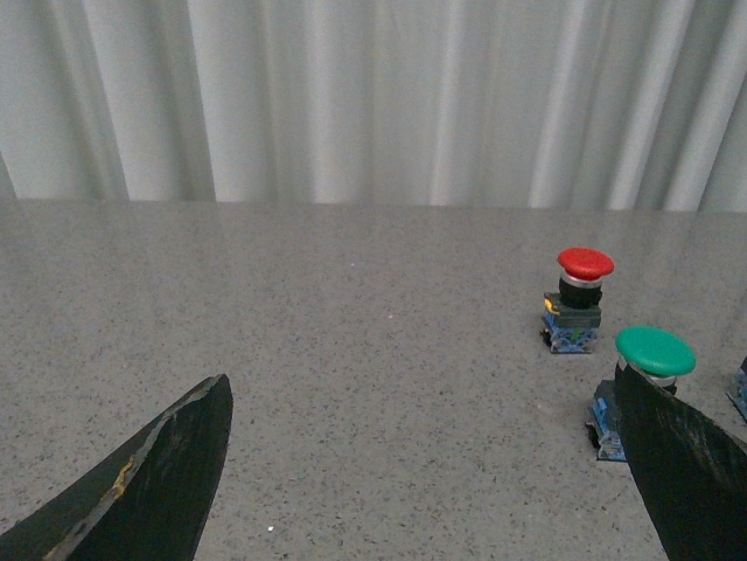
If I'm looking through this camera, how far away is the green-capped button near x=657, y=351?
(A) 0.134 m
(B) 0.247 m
B
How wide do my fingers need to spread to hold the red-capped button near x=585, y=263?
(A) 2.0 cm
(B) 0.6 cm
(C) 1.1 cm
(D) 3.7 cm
D
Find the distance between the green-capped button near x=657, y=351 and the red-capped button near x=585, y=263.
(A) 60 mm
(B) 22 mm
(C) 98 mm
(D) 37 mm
C
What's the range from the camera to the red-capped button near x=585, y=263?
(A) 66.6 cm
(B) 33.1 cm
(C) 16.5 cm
B
